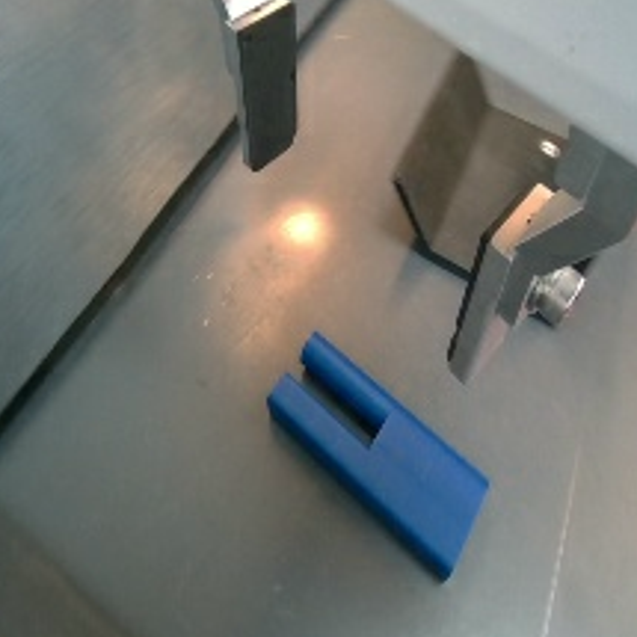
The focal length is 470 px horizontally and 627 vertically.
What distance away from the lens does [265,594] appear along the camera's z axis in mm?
196

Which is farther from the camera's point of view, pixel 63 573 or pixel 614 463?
pixel 614 463

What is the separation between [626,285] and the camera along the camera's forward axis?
270mm

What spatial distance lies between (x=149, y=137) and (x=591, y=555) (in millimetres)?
284

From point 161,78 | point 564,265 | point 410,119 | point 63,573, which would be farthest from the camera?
point 410,119

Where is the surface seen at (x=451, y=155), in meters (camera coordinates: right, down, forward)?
(0.084, -0.077, 0.291)

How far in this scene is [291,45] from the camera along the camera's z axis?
15.7 centimetres

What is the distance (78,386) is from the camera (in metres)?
0.238

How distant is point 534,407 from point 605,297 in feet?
0.255

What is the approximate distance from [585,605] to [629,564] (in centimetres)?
2.7

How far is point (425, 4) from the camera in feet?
0.253

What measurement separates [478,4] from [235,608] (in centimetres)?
18.7

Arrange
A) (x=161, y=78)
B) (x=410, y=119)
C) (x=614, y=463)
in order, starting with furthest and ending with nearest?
1. (x=410, y=119)
2. (x=161, y=78)
3. (x=614, y=463)

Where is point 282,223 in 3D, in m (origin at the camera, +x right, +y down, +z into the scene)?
(-0.022, -0.044, 0.288)

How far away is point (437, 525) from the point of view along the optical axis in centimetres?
19.4

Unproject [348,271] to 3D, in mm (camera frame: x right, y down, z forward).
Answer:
(17, -21, 272)

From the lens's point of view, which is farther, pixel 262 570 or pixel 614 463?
pixel 614 463

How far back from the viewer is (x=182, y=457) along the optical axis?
0.222m

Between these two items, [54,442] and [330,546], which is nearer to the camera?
[330,546]

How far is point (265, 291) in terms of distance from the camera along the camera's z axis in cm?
26.5

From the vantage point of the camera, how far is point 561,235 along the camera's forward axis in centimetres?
9.2

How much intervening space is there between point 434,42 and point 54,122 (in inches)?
11.07

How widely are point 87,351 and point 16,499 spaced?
62 mm
